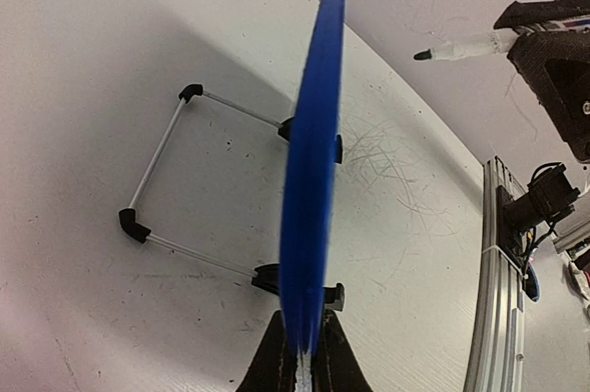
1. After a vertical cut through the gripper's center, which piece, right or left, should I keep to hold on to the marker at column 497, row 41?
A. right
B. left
A.
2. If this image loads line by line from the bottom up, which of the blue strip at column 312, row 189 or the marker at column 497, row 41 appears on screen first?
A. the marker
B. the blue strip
B.
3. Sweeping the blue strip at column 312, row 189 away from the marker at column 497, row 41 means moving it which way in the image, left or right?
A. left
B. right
A.
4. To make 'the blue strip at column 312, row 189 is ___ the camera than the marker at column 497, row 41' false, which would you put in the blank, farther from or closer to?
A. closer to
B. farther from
B.
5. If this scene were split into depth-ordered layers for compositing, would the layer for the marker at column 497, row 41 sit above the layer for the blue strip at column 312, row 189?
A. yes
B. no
B.
